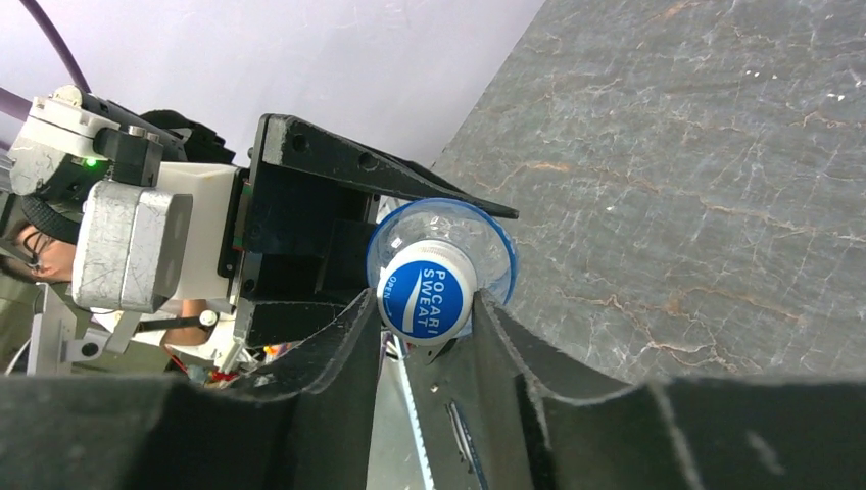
[request] Hey, is the hand aimed at the bottle @ (x=440, y=250) to within about 1.1 inches? Reply YES or NO.
[reply] YES
[request] How far would the fingers have to move in a straight line to touch the white cap @ (x=428, y=283)? Tell me briefly.
[reply] From the end effector fingertips to the white cap @ (x=428, y=283) it is 0.7 inches.
